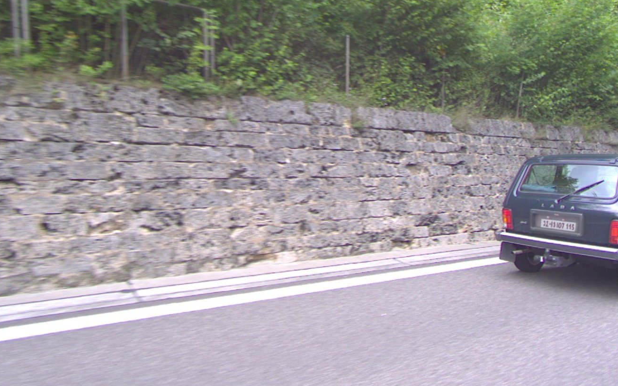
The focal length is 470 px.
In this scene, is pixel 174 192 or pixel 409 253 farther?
pixel 409 253

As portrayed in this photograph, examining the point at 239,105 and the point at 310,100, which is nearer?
the point at 239,105

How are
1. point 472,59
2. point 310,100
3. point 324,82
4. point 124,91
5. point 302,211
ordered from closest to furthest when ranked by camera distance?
point 124,91 → point 302,211 → point 310,100 → point 324,82 → point 472,59

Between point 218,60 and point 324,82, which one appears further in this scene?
point 324,82

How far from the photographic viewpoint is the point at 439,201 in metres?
8.64

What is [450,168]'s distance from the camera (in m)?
9.06

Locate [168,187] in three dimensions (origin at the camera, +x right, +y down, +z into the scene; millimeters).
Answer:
(-1767, -61, 5723)

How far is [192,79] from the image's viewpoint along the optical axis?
20.5ft

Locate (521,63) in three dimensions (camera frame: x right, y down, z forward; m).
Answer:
(4.73, -2.79, 10.81)

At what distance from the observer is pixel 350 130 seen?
303 inches

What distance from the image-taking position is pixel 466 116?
31.6 ft

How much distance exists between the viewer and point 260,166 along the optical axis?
6.59 m

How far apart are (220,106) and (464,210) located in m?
3.42

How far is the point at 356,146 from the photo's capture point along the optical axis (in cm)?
771

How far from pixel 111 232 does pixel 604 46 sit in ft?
43.1

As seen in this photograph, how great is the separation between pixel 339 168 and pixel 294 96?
1306mm

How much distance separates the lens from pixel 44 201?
4910 millimetres

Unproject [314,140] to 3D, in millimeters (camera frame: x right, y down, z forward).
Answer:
(79, -777, 7226)

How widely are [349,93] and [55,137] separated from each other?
15.4 ft

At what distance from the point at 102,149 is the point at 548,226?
4.91 m

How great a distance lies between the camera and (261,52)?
6.90 m

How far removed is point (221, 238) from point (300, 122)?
219cm

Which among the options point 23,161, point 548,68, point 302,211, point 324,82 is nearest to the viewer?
point 23,161
